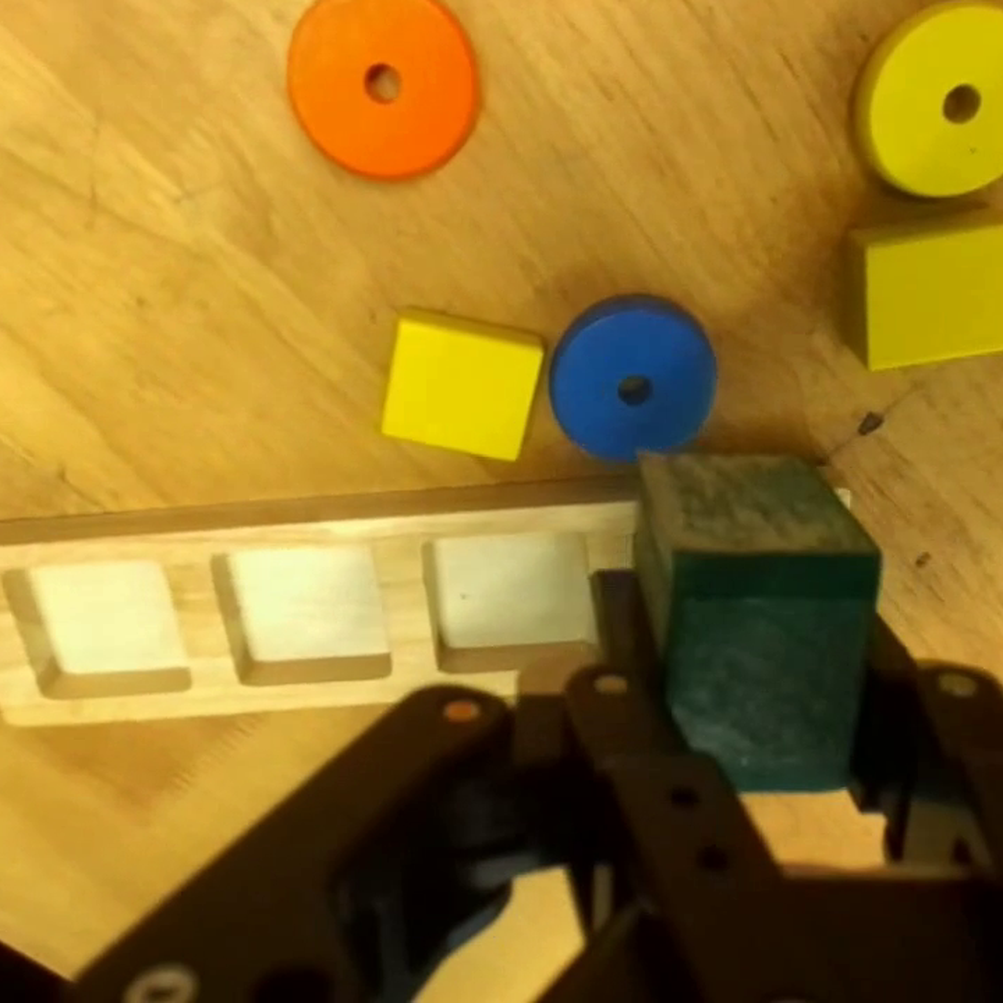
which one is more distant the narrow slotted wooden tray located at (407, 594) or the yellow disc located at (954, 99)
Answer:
Looks like the narrow slotted wooden tray.
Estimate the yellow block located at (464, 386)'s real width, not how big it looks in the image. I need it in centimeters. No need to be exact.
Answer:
Close to 3 centimeters.
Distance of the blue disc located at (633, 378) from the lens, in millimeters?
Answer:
234 millimeters, roughly.
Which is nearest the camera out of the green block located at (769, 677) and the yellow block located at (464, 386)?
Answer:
The green block, I think.
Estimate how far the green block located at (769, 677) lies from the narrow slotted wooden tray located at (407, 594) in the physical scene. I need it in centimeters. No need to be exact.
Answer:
approx 13 centimeters
